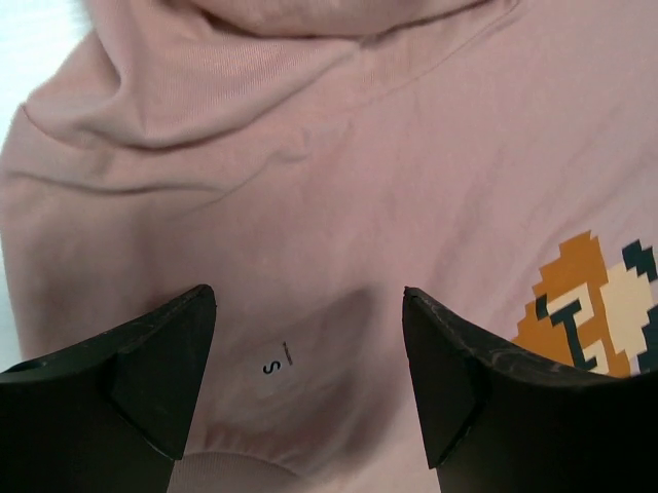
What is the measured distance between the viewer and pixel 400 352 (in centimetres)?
18.0

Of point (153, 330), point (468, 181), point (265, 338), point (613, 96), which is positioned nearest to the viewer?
point (153, 330)

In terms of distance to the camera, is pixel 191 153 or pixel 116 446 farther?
pixel 191 153

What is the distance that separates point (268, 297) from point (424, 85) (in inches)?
4.41

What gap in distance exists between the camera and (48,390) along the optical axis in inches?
2.39

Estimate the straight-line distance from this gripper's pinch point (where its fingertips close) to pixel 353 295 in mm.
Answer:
29

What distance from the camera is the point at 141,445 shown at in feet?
0.298

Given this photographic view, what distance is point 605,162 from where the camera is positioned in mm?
207

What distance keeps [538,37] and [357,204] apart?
0.400 feet

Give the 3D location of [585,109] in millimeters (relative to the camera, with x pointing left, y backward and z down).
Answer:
(-133, -201, -71)

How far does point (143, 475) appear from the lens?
92mm

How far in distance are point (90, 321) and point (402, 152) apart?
0.454 ft

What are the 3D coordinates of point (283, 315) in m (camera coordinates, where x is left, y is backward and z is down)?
(0.015, -0.163, 0.026)

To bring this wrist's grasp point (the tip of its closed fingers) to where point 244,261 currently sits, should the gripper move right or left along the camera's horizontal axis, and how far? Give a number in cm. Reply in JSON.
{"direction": "left", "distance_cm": 2.5}

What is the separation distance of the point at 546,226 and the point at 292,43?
14.7cm

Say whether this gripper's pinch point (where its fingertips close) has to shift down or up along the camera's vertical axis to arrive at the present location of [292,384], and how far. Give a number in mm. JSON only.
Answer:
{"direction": "down", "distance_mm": 38}

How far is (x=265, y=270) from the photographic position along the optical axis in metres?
0.160

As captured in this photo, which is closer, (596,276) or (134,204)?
(134,204)

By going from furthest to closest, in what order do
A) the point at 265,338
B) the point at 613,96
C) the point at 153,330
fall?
the point at 613,96 > the point at 265,338 > the point at 153,330

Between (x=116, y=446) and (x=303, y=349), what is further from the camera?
(x=303, y=349)

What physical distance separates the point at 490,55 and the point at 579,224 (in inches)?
3.78

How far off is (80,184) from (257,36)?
8.4 centimetres

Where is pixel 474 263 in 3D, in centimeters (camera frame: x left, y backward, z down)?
(-7.1, -18.8, 0.6)

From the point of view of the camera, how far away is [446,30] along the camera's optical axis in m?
0.175

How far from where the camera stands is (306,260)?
6.46 inches

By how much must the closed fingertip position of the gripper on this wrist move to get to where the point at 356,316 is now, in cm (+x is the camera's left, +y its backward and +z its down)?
(-2.0, -2.3, 1.2)

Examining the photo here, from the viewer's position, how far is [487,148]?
18.5 cm
